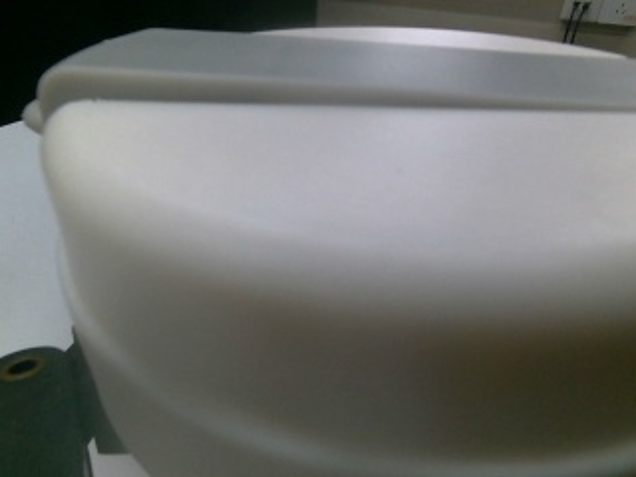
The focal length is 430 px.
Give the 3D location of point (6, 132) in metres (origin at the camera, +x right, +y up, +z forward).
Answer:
(-0.273, 0.093, 0.378)

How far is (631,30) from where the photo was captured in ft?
3.438

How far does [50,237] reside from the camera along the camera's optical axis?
0.247m

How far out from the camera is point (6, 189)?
11.53 inches

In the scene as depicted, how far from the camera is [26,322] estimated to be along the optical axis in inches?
7.62

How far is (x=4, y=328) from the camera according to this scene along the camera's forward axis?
7.52 inches

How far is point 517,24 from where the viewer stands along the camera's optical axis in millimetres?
1156

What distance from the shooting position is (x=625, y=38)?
106.3 cm

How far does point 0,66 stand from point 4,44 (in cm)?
3.7

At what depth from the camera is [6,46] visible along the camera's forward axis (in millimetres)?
736

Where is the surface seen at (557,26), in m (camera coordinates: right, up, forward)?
(0.626, 0.554, 1.116)

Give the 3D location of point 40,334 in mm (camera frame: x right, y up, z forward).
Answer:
(-121, -42, 188)

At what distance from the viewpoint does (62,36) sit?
794 mm
